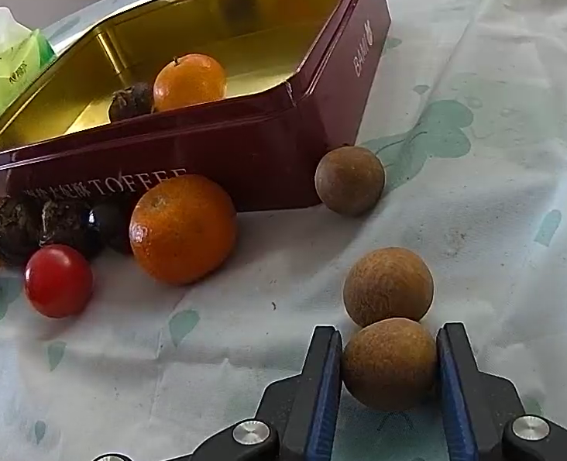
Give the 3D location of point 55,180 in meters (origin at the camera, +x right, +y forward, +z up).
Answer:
(-0.117, 0.222, 0.024)

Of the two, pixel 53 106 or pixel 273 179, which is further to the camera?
pixel 53 106

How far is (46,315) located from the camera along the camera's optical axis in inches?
7.28

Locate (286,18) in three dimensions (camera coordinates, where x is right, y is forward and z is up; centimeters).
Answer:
(-0.3, 31.3, 14.8)

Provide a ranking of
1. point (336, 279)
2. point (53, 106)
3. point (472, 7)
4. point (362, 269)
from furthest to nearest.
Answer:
point (53, 106) → point (472, 7) → point (336, 279) → point (362, 269)

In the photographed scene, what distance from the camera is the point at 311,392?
0.094 m

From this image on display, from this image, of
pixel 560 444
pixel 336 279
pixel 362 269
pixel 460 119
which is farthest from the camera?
pixel 460 119

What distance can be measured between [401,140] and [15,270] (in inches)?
8.46

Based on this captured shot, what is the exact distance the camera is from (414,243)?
149mm

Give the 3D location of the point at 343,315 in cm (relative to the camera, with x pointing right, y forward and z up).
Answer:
(1.8, 14.3, -2.6)

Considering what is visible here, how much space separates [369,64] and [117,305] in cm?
16.0

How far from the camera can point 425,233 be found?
0.491 feet

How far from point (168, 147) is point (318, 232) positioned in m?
0.068

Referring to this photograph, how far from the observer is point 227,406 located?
13.6 centimetres

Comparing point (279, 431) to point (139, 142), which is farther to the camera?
point (139, 142)

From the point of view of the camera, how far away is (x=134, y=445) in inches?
5.40

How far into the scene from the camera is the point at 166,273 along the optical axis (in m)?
0.167

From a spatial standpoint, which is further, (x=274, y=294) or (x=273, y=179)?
(x=273, y=179)

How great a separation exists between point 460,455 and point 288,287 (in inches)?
3.64

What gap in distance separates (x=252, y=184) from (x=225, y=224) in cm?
2.4

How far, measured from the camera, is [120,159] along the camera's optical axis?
0.649 ft

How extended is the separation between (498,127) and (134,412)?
6.63 inches

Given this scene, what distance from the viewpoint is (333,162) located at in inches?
6.39
